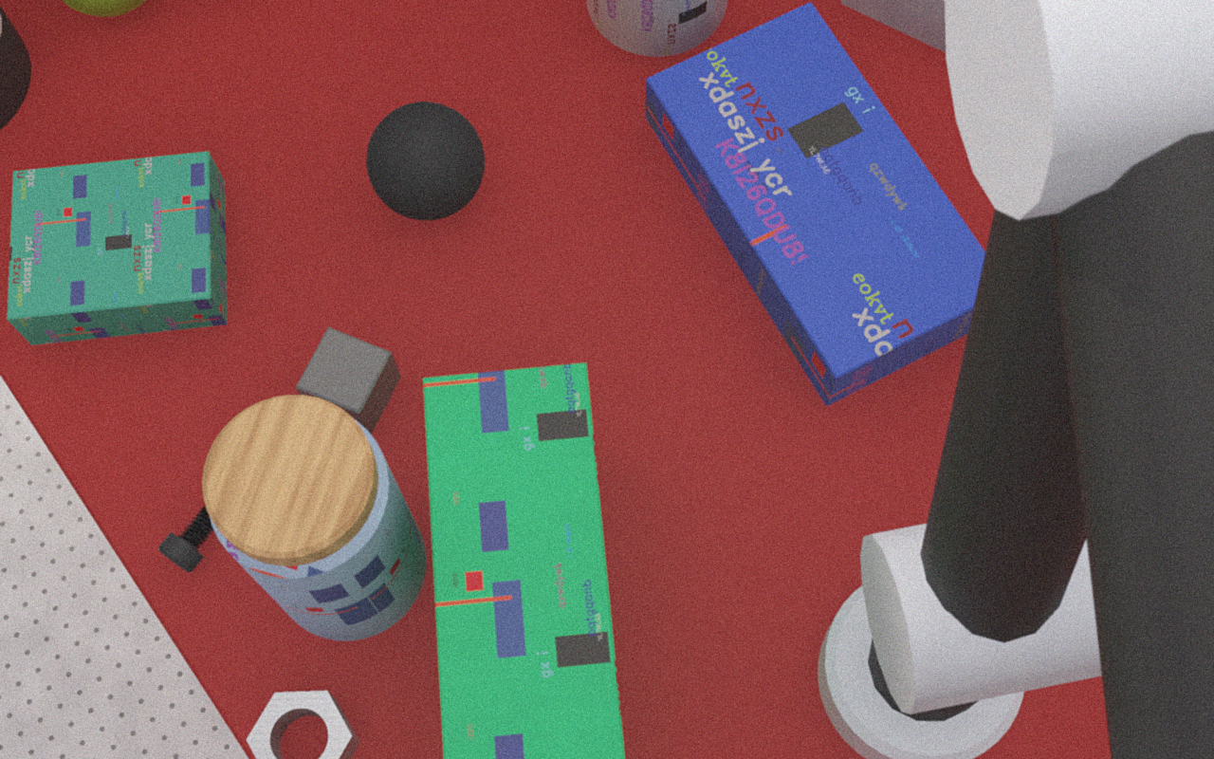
The distance between the lens and the jar at pixel column 315, row 516 is 55 centimeters.
The range from the camera to the box at pixel column 818, row 200 is 70 centimeters.
Seen from the camera, the ball at pixel column 425, row 160 lies at a depth of 70 centimeters.
The estimated distance from the box at pixel column 818, row 200 to the ball at pixel column 425, row 160 is 18 centimeters.
The nearer to the camera, of point column 1181, row 221 and point column 828, row 171, is point column 1181, row 221.
